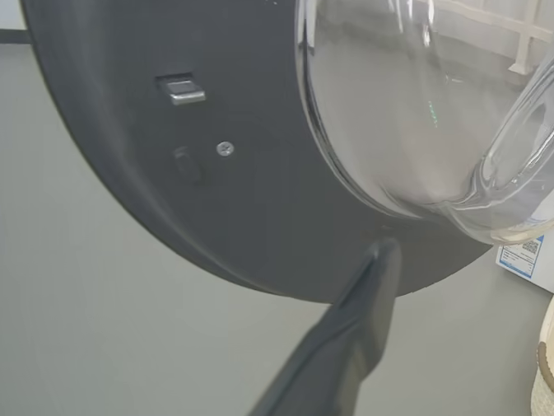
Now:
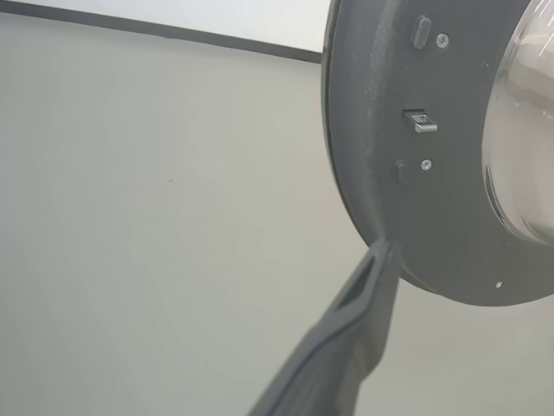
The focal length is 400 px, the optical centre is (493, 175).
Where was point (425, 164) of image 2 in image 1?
[224, 148]
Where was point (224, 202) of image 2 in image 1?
[81, 232]
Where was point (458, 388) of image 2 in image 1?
[384, 385]
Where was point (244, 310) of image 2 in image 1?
[119, 353]
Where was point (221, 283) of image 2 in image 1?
[86, 328]
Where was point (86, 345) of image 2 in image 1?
out of view
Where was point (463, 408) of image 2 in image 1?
[393, 406]
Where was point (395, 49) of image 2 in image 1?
out of view
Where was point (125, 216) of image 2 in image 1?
out of view
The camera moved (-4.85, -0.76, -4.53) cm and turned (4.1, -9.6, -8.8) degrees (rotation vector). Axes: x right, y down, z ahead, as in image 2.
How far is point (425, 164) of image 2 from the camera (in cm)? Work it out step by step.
Same point in image 1: (224, 148)
Lens distortion: too large to triangulate
Depth: about 23.9 cm
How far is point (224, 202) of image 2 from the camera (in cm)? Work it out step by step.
Same point in image 1: (81, 232)
Lens distortion: too large to triangulate
Depth: about 76.6 cm
